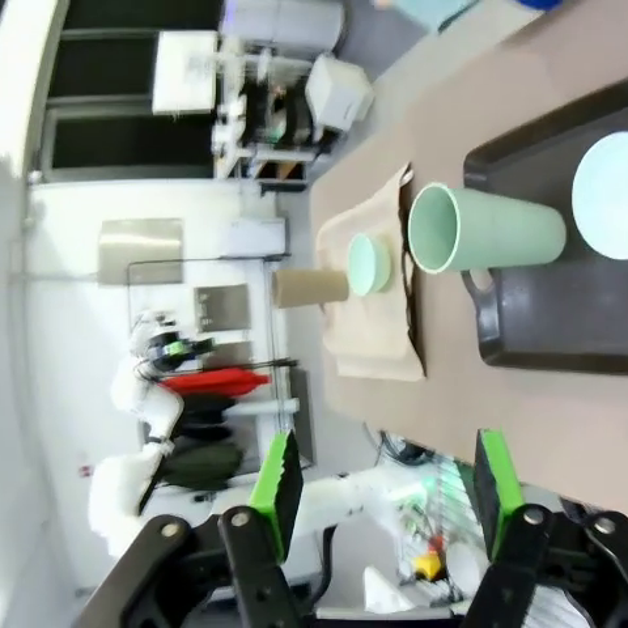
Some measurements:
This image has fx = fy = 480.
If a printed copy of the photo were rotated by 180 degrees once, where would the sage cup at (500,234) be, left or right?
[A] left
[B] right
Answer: [A] left
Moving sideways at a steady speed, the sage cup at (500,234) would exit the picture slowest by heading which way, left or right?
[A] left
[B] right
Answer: [A] left
